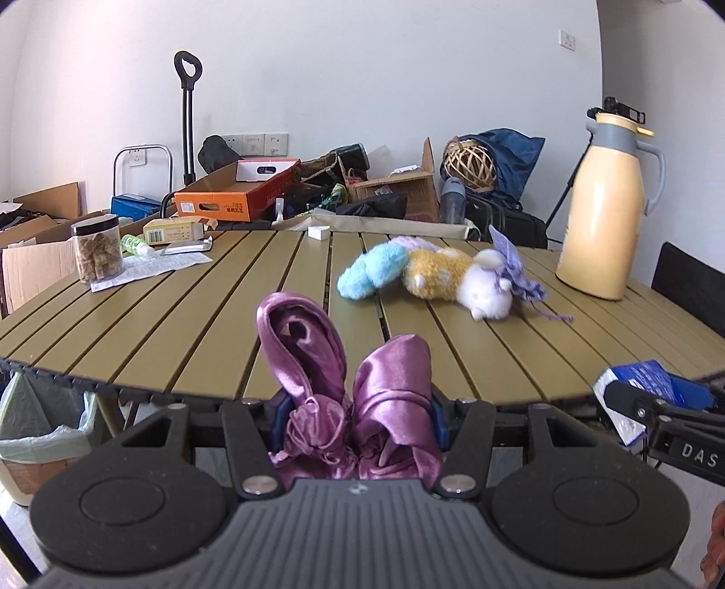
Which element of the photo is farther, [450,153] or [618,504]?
[450,153]

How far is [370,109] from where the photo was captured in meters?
1.113

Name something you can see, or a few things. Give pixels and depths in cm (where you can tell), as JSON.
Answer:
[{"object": "lined bin", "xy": [41, 435]}, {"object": "slatted table", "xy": [181, 317], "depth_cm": 33.6}]

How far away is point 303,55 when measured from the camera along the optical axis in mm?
1008

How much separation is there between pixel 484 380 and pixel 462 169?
1.011 meters

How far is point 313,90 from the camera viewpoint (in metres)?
1.070

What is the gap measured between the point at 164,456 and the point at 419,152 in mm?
1301

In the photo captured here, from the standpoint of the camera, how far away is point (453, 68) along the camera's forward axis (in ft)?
3.457

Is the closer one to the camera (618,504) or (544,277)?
(618,504)

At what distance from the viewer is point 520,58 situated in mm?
1029

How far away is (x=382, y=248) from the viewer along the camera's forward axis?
1.229 ft

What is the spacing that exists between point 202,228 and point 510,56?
4.422 ft

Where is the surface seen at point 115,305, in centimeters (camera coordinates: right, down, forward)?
(-31.1, 0.3, 34.8)

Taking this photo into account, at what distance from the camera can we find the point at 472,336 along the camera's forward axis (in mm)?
336

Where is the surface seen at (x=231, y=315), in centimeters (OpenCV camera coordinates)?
(-14.0, 1.4, 34.8)

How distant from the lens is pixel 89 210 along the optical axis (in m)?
1.120

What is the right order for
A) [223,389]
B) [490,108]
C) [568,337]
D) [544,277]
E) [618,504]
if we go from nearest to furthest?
[618,504] → [223,389] → [568,337] → [544,277] → [490,108]

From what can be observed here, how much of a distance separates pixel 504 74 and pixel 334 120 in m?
0.734
